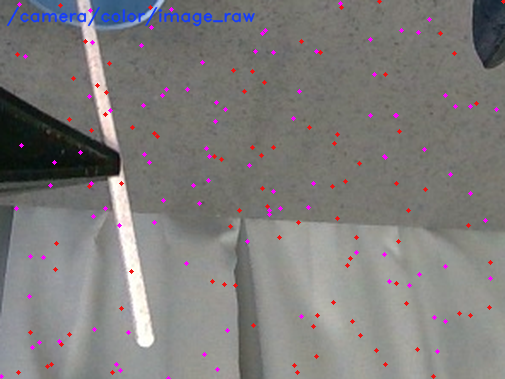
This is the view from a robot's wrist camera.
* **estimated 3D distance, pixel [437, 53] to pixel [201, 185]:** 27.0cm
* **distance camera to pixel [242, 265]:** 67.7cm
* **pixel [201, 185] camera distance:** 66.3cm
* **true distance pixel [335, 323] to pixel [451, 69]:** 26.5cm
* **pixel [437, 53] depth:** 48.7cm
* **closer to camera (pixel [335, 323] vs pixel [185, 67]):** pixel [185, 67]
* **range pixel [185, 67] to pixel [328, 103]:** 11.7cm
